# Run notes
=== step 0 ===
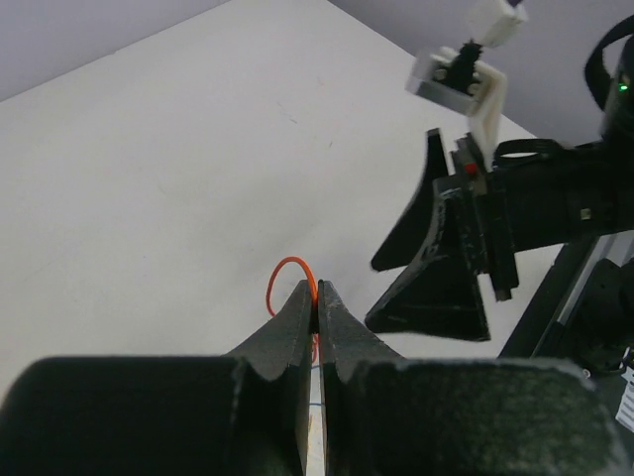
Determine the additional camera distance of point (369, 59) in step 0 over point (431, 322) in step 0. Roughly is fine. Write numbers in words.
Seventeen inches.
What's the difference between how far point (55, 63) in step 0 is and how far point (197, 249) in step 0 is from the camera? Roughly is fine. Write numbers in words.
Three inches.
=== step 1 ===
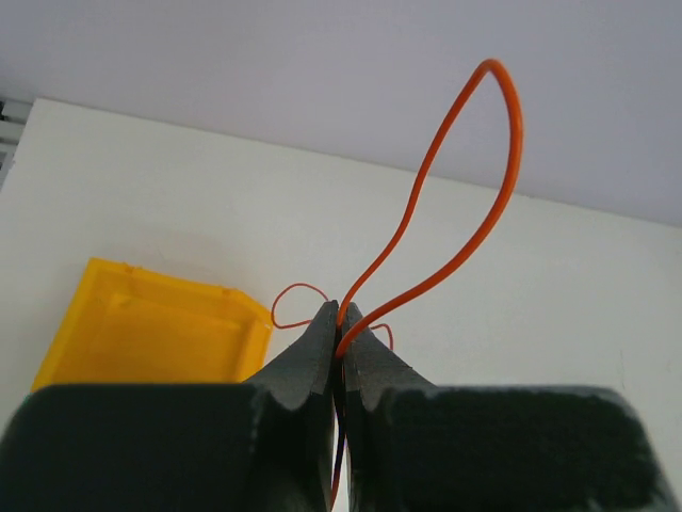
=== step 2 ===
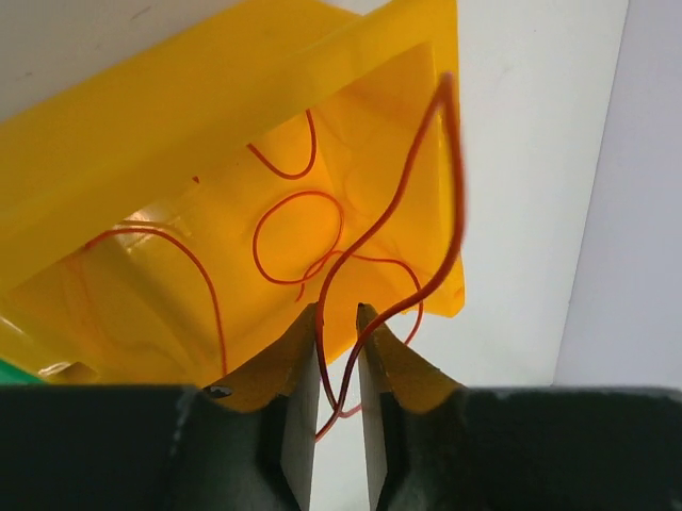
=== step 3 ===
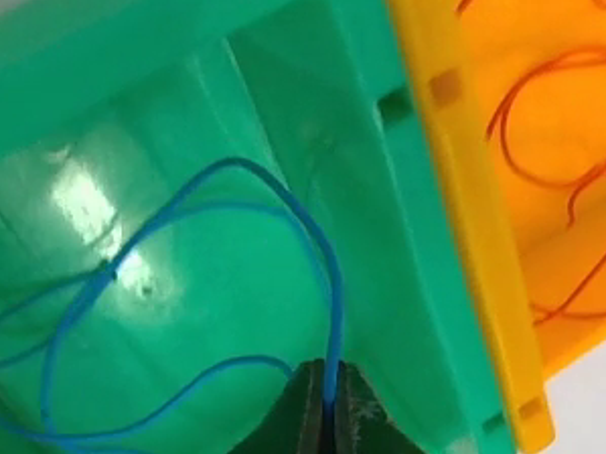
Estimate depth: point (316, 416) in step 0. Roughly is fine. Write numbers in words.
Four inches.
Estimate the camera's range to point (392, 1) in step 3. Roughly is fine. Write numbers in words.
Five inches.
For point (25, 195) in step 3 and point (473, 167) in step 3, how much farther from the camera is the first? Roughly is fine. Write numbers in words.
Two inches.
